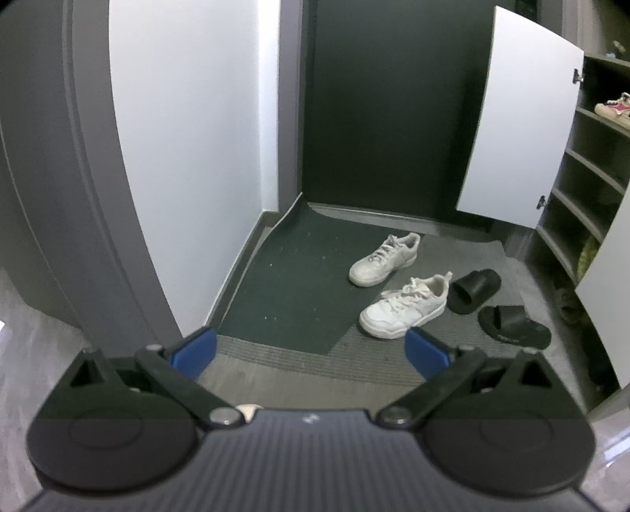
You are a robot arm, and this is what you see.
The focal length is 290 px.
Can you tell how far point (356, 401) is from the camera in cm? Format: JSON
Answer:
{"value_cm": 61.1}
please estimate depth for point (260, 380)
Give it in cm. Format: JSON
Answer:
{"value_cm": 64.1}
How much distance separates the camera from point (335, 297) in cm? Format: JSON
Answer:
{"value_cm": 85.8}
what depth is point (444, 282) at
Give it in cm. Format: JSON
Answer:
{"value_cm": 77.0}
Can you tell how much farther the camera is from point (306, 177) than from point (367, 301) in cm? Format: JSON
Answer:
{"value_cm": 35.3}
